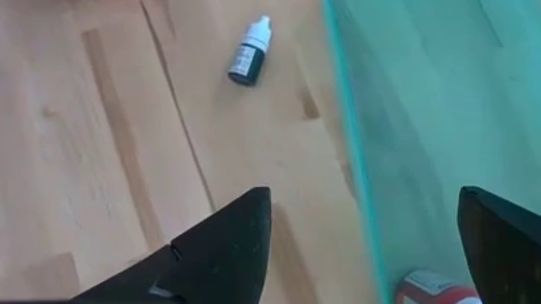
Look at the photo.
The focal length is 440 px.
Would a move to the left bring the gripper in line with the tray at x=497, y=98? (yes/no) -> No.
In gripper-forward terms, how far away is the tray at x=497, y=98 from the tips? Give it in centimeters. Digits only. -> 21.0
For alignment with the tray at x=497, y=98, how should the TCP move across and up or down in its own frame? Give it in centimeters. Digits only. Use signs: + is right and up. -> 10.7, -2.9
